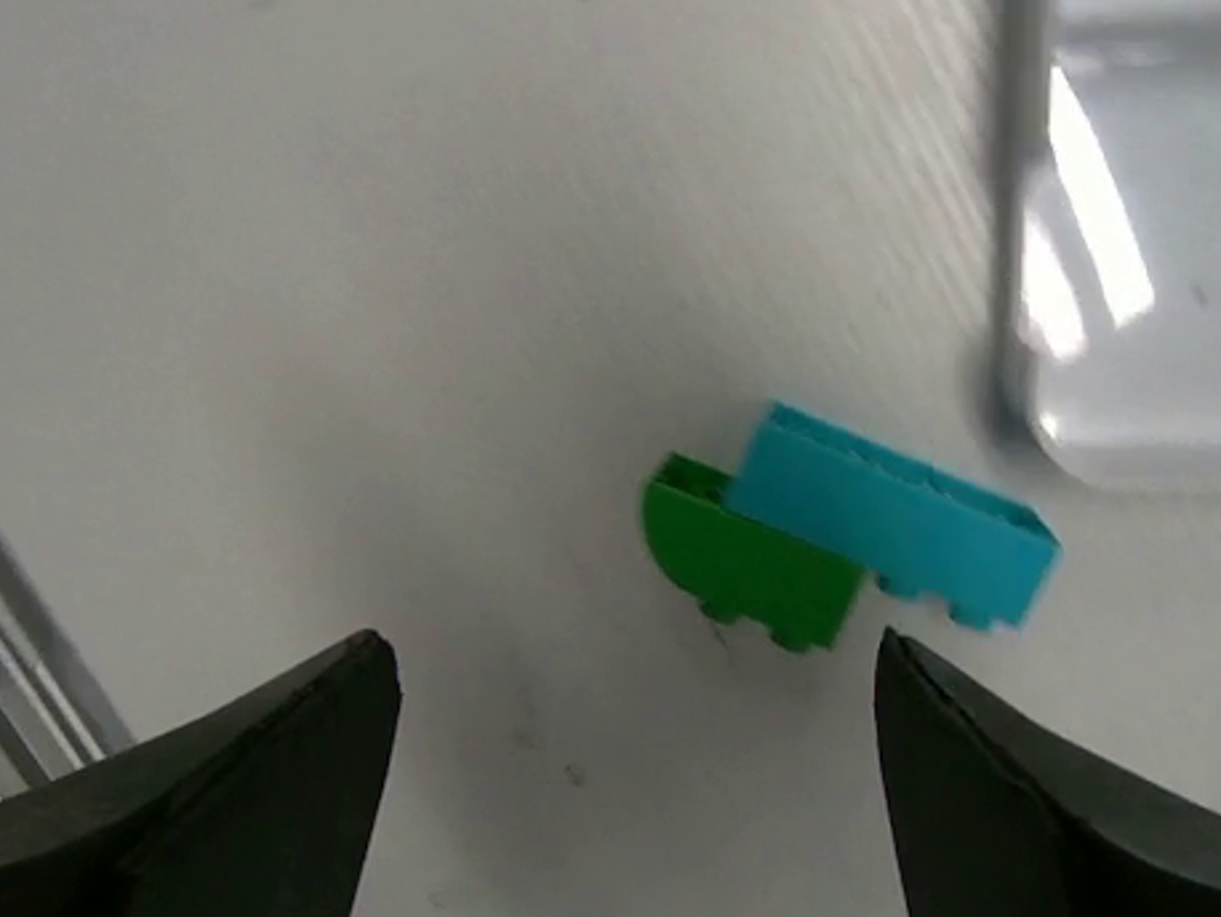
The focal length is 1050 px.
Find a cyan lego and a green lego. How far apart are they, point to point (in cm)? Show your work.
Cyan lego: at (929, 531), depth ≈ 20.4 cm
Green lego: at (734, 563), depth ≈ 21.1 cm
Difference across the image ≈ 3.8 cm
Depth difference = 21.1 − 20.4 = 0.7 cm
Total distance = √(difference across the image² + depth difference²) = √(3.8² + 0.7²) = 3.9 cm
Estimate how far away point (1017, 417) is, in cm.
22.4
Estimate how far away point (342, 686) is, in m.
0.125
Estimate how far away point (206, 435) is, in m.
0.252
